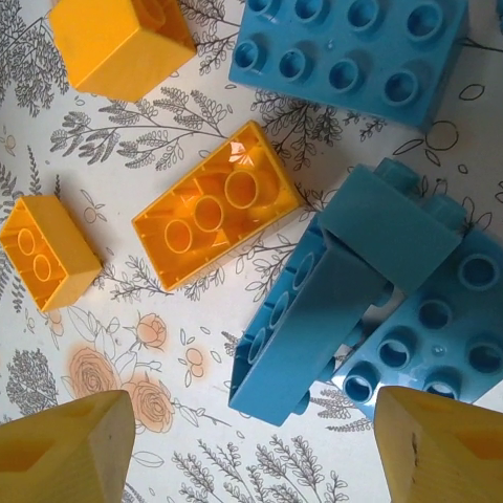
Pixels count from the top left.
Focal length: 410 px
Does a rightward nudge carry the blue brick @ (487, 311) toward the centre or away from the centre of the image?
away from the centre
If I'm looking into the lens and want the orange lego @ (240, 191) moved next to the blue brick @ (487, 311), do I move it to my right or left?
left
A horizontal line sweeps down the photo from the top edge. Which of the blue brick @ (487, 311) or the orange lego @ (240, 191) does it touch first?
the orange lego
